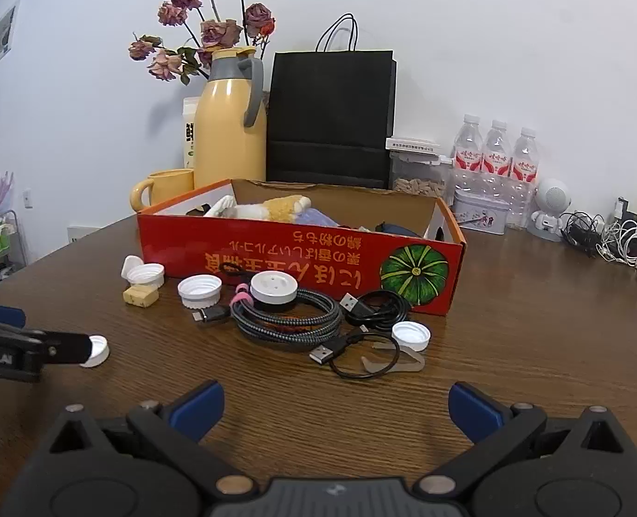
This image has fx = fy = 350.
<question>am i right that point (x=185, y=404) is further from camera than point (x=448, y=315)
[1] Yes [2] No</question>
<answer>2</answer>
<question>Depth reading at point (x=481, y=110)?
[1] 64 cm [2] 41 cm</question>
<answer>1</answer>
<question>What depth does the camera see point (x=397, y=148) at?
[1] 58 cm [2] 83 cm [3] 118 cm</question>
<answer>1</answer>
<question>From this vantage point, how far off is point (x=481, y=217)?
[1] 87 cm [2] 40 cm [3] 59 cm</question>
<answer>3</answer>
